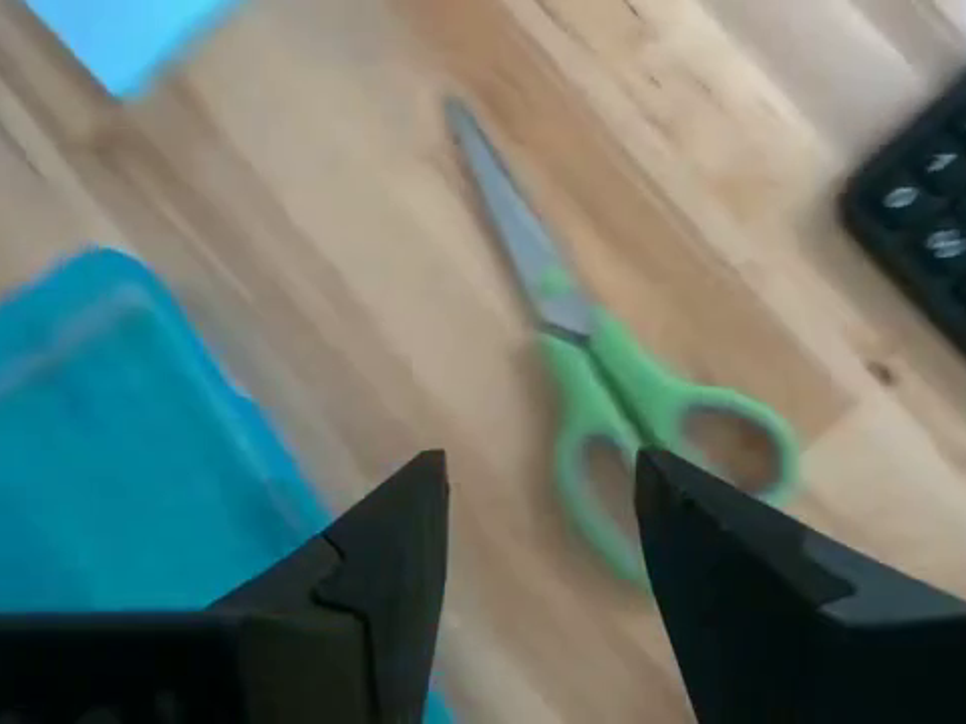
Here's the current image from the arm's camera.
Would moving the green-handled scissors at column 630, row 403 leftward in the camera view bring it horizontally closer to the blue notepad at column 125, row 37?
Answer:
yes
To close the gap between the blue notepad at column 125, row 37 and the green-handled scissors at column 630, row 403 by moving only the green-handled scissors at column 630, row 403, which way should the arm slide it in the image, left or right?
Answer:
left
